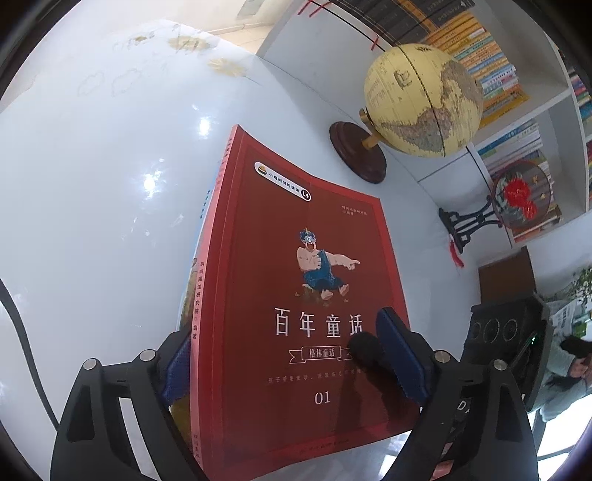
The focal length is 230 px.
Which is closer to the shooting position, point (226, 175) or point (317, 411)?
point (317, 411)

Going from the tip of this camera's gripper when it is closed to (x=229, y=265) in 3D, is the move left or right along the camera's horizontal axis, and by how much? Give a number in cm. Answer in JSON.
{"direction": "left", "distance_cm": 3.1}

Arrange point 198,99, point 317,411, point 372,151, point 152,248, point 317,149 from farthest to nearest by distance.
1. point 372,151
2. point 317,149
3. point 198,99
4. point 152,248
5. point 317,411

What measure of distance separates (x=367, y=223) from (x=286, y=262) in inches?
3.83

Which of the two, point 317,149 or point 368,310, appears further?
point 317,149

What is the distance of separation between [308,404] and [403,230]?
1.111 feet

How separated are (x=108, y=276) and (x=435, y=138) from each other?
1.184 feet

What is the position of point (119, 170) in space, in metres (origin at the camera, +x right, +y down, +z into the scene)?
(-0.154, -0.068, 0.150)

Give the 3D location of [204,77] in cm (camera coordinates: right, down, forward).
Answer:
(-12.7, -24.2, 23.9)

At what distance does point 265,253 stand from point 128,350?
12.3cm

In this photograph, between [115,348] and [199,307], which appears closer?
[199,307]

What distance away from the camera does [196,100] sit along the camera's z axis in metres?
0.219

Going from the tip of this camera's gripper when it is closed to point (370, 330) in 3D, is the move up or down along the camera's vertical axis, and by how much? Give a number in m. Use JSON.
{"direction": "down", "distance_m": 0.024}

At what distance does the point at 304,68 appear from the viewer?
34.0 centimetres

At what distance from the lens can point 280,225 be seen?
5.63 inches

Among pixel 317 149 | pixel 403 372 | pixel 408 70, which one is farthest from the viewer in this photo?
pixel 317 149

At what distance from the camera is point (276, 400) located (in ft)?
0.314

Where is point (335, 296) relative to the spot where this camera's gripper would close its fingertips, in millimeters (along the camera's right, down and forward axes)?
(28, -3, 14)

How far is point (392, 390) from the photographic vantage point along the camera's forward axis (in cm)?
12.5

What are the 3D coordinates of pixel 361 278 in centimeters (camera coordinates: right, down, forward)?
(5.0, 2.3, 16.2)

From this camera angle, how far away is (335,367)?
121 millimetres

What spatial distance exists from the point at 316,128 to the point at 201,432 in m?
0.379

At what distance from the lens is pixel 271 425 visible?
8.8 centimetres

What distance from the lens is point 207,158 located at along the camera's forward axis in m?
0.204

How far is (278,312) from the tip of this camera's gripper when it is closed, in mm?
14

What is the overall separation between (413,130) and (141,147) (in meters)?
0.302

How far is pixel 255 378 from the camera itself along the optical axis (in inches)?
3.75
